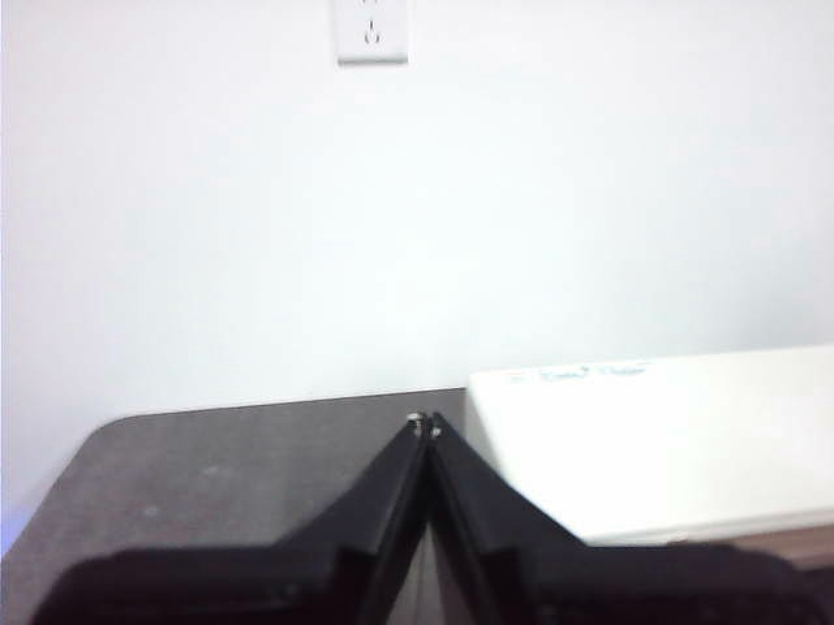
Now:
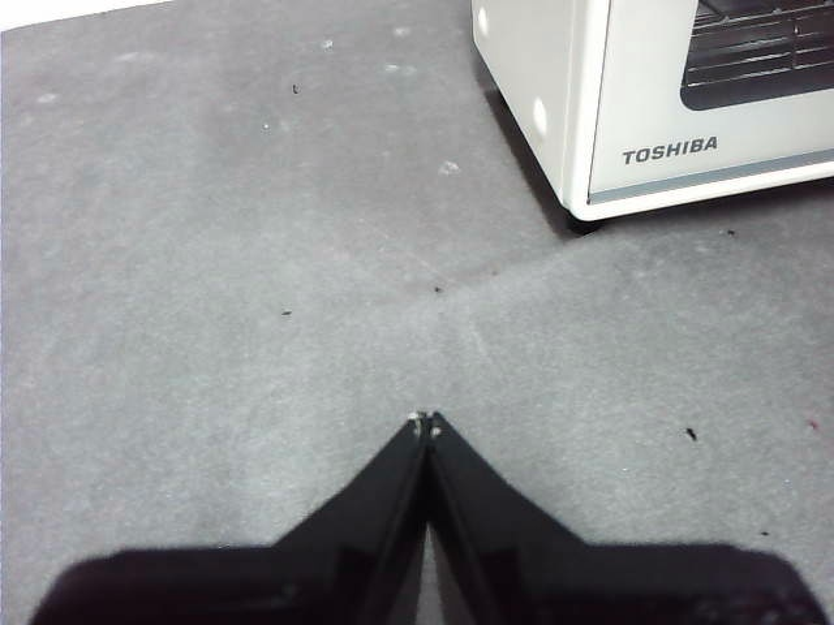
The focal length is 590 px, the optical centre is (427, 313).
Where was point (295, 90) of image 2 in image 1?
hidden
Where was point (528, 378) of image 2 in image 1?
out of view
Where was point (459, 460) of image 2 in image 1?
on the gripper
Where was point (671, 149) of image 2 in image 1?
out of view
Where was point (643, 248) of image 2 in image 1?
out of view
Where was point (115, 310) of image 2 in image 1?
out of view
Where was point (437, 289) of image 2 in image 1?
out of view
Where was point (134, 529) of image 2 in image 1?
out of view
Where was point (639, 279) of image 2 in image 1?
out of view
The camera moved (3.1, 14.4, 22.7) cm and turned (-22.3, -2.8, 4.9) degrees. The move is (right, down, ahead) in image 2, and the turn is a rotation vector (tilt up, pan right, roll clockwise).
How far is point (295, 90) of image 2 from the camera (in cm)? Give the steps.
Match in image 1: hidden, so can't triangulate
Depth by eye ≈ 44.5 cm
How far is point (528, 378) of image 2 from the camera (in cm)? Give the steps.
Match in image 1: out of view, so can't triangulate
Depth by eye ≈ 24.4 cm
